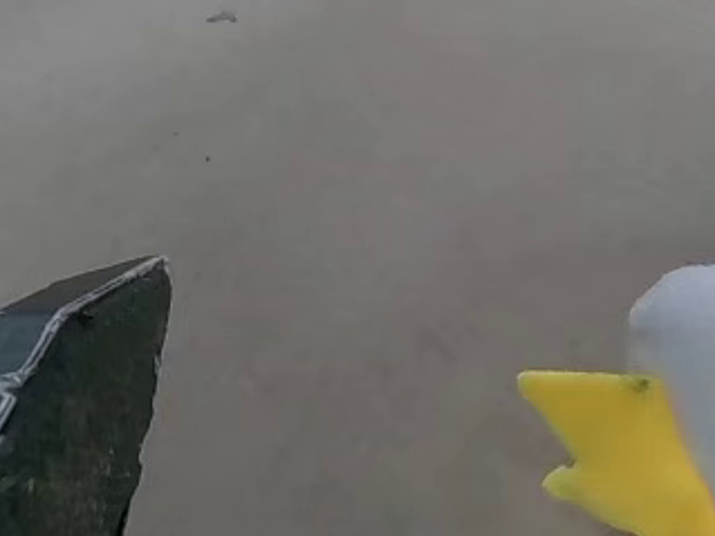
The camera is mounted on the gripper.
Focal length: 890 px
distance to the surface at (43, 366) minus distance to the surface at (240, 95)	-145 mm.
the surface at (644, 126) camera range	219 mm.
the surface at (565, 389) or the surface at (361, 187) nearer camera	The surface at (565, 389).
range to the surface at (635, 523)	151 mm.
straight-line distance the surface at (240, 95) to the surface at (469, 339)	85 mm.
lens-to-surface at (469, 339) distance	183 mm.
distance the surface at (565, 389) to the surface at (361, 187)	74 mm.
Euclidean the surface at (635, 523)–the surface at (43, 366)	111 mm.
